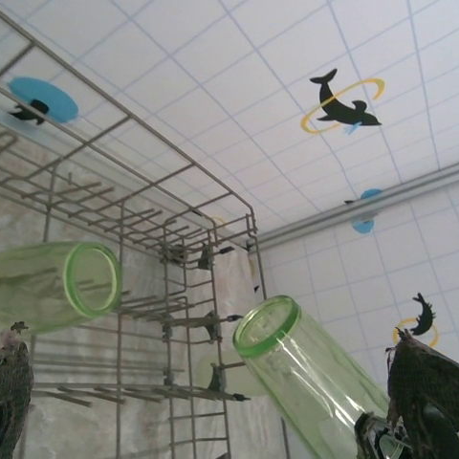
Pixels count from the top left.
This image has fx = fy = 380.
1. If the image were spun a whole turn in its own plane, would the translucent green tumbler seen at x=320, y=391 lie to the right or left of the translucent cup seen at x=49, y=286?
Right.
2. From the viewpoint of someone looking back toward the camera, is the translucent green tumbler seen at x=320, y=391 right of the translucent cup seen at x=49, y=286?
No.
